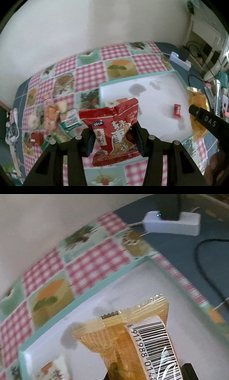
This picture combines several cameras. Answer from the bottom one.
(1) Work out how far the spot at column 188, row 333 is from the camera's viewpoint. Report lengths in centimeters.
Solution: 19.5 centimeters
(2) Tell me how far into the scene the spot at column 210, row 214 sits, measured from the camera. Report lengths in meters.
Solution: 0.327 meters
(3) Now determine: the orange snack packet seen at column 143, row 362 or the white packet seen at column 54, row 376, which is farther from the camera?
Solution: the white packet
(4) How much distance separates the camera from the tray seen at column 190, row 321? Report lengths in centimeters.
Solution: 20.3 centimeters
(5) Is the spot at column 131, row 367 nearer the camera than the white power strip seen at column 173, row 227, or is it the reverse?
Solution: the spot at column 131, row 367
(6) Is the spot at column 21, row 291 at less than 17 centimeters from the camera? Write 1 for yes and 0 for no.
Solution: 0
